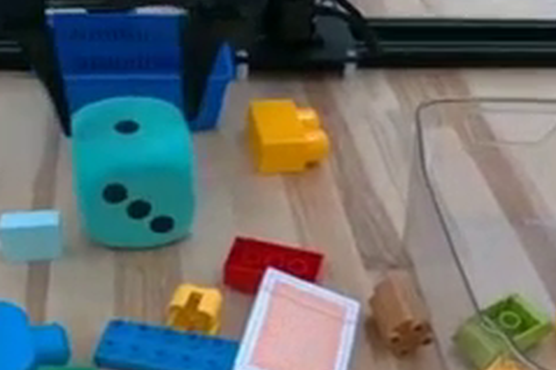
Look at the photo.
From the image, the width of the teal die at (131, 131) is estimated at 77mm.
